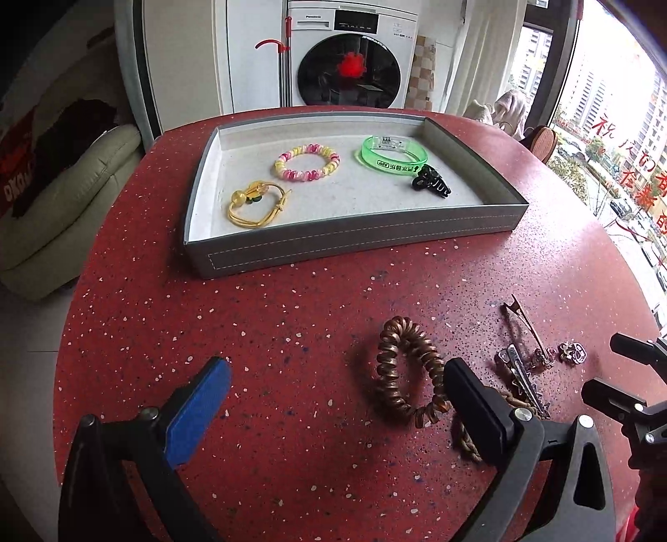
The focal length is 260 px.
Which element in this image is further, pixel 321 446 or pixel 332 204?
pixel 332 204

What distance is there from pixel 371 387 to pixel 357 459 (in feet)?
0.133

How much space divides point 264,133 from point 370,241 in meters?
0.216

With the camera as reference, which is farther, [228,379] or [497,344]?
[497,344]

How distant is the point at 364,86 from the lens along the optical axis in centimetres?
96.6

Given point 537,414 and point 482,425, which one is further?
point 537,414

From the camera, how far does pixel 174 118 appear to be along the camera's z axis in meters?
0.671

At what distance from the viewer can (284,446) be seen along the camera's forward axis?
0.362 ft

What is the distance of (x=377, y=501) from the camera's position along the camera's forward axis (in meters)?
0.094

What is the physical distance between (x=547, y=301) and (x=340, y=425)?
0.202 metres

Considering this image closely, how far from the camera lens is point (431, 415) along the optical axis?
109mm

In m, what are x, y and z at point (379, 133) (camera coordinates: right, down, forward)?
(0.060, -0.212, 0.312)

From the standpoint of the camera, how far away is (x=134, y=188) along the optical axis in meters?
0.236

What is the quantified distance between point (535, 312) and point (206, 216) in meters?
0.281

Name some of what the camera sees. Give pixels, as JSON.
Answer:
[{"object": "brown coiled spiral hair tie", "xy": [406, 370]}, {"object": "pink-and-yellow beaded bracelet", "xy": [306, 163]}, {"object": "gold wire bangle", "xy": [256, 204]}, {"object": "green translucent bangle", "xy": [392, 156]}]

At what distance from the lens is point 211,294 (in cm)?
15.8

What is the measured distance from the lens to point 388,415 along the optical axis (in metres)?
0.122

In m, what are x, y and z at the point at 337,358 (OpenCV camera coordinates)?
(0.000, 0.041, 0.140)
